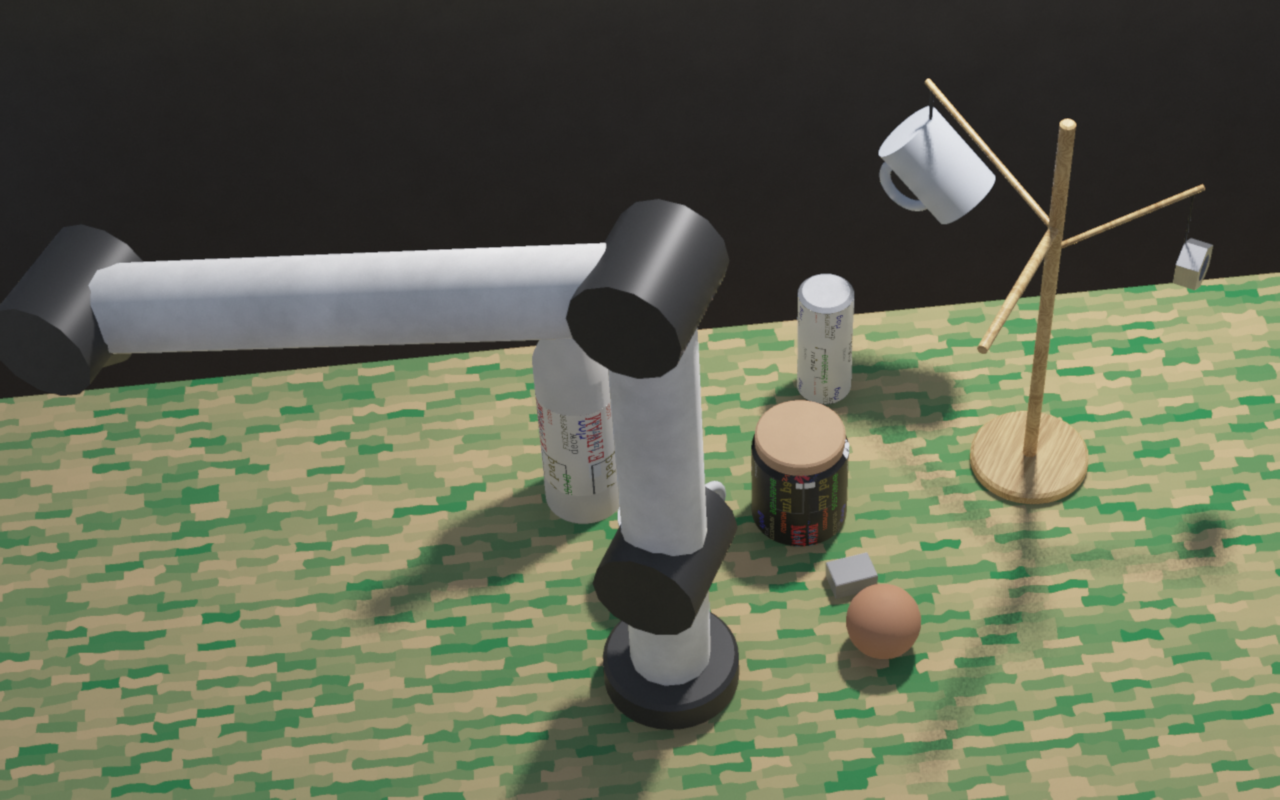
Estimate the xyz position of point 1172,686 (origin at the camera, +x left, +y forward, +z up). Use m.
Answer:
(-0.469, 2.151, -0.252)

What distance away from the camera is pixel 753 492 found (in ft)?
7.424

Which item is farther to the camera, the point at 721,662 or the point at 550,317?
the point at 721,662

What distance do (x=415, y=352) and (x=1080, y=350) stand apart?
87.5 cm

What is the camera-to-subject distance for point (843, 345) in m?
2.339

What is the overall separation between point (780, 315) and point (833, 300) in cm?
65.6

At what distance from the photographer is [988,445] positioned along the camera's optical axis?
2.334 meters

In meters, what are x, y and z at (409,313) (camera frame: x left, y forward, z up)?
(0.173, 1.828, 0.065)

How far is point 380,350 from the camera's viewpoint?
9.636ft

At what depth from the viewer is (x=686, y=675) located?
2.125 m

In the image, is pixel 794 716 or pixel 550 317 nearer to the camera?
pixel 550 317

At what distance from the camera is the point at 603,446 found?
223.7 cm

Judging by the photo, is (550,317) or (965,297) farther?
(965,297)

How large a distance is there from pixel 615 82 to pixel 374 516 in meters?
0.619

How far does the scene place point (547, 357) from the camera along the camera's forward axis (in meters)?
2.168

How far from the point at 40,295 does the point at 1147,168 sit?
4.752 feet

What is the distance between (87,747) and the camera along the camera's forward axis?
2.152 metres
